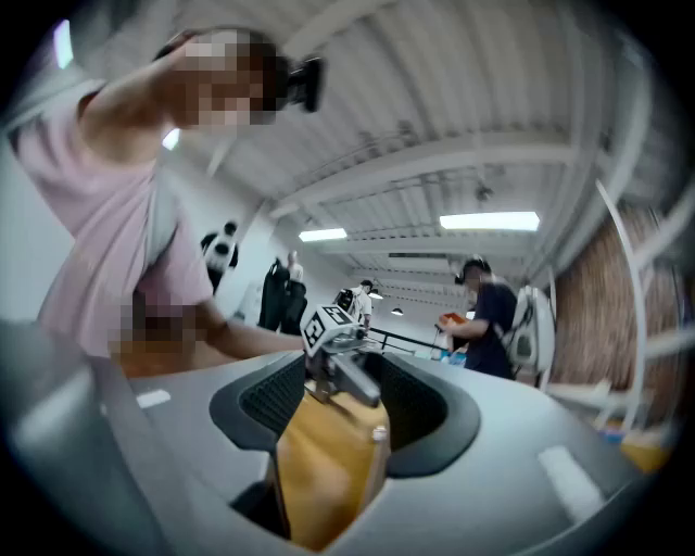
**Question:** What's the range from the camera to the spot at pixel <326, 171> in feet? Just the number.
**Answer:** 7.2

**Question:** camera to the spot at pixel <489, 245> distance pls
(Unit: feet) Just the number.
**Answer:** 7.1

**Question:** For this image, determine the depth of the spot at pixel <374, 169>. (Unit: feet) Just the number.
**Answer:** 5.6

